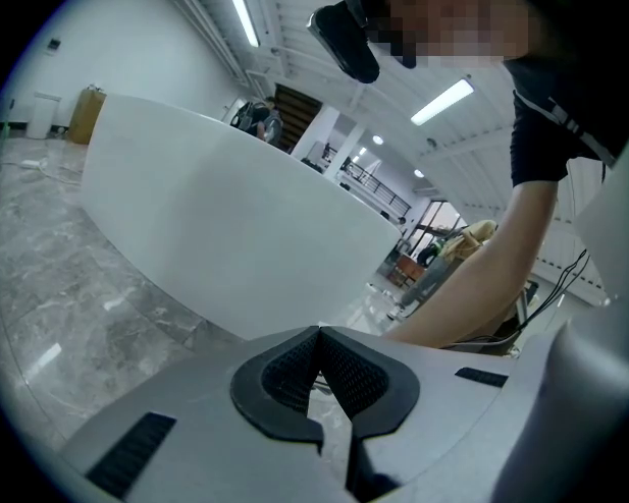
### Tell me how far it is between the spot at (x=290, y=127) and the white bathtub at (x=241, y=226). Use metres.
Somewhere around 4.523 m.

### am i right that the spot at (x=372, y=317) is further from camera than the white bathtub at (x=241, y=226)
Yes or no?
Yes.

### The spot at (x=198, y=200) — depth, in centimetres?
It's about 33.3 cm away.

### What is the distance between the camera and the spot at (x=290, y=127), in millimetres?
About 3460 mm from the camera.

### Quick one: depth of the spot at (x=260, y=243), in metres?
Looks like 0.379 m.

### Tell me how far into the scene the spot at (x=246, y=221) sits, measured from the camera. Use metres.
Roughly 0.360 m from the viewpoint.

